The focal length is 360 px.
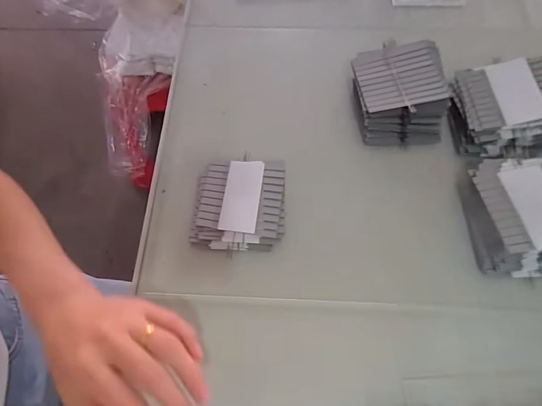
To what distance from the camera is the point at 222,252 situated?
342 mm

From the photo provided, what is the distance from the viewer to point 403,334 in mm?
326

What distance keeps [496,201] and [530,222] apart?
3.1 cm

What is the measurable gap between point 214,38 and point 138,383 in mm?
409

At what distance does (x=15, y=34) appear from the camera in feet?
4.798

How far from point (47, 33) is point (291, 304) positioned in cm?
175.3

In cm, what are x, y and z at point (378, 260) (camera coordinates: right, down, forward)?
(9.8, 5.4, 34.5)

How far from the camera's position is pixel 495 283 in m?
0.347

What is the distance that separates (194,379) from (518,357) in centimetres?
27.6

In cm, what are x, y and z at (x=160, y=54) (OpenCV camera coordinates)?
(-24.1, -32.2, 76.6)

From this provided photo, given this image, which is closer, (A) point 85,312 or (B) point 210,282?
(A) point 85,312

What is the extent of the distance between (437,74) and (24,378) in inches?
21.09

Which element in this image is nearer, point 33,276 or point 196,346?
point 196,346

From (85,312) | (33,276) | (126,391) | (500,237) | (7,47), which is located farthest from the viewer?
(7,47)

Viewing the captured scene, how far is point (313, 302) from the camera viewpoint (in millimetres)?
330

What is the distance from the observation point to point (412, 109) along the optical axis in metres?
0.375

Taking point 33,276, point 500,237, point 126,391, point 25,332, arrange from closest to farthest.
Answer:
1. point 126,391
2. point 33,276
3. point 500,237
4. point 25,332

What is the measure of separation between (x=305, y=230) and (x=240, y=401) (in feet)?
0.524

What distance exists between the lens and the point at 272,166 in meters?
0.370

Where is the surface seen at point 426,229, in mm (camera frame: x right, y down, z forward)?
(149, 26, 363)

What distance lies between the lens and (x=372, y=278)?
1.113ft

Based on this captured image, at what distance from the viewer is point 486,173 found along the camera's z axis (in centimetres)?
36.4
